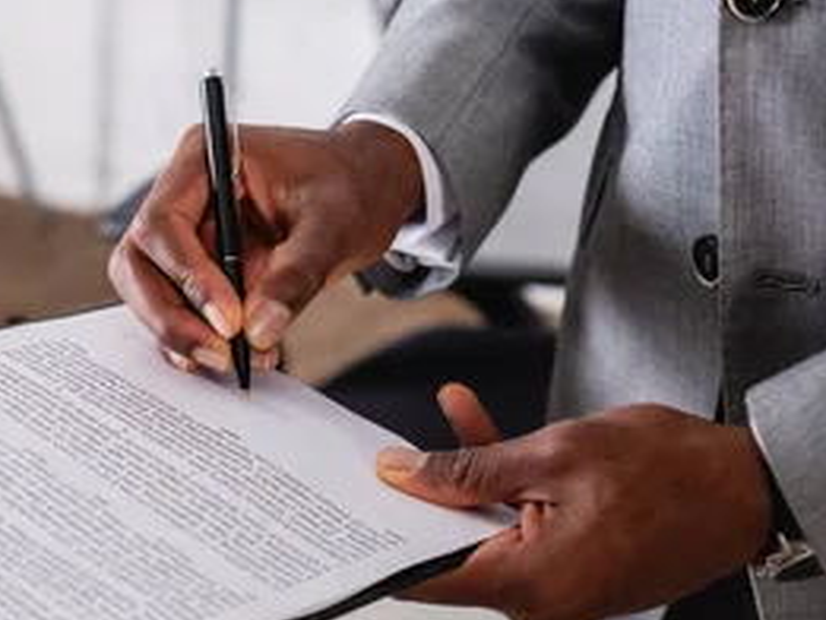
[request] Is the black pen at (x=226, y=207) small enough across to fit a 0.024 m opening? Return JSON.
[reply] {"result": true}
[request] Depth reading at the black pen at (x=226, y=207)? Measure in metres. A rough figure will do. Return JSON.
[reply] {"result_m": 1.3}
